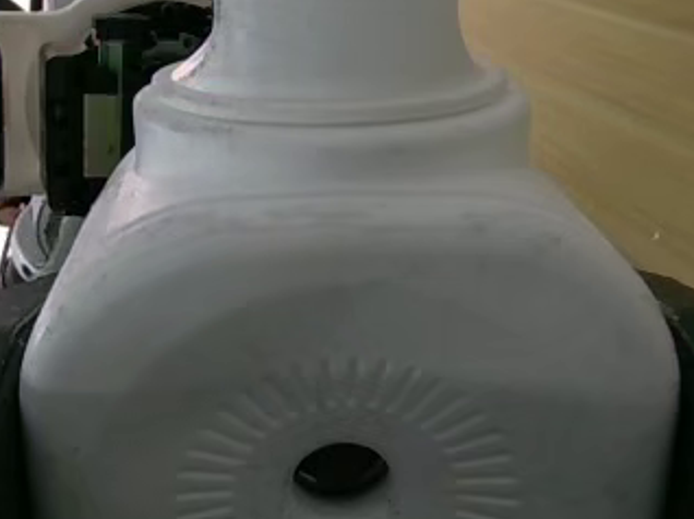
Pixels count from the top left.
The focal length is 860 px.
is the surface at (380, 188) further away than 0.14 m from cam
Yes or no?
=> No.
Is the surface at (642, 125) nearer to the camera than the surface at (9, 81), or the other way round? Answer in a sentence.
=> Weighing the surface at (9, 81) against the surface at (642, 125) for camera distance, the nearer is the surface at (9, 81).
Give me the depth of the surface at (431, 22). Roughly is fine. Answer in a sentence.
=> The camera sees the surface at (431, 22) at a depth of 0.07 m.
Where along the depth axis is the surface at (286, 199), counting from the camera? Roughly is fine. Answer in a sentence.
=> Along the camera's viewing axis, the surface at (286, 199) is 0.07 m out.
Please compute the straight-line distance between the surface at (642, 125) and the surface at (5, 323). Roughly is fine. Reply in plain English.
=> Straight-line distance, the surface at (642, 125) to the surface at (5, 323): 0.35 m.
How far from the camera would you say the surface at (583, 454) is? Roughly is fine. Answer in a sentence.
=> The surface at (583, 454) appears at a camera distance of 0.07 m.
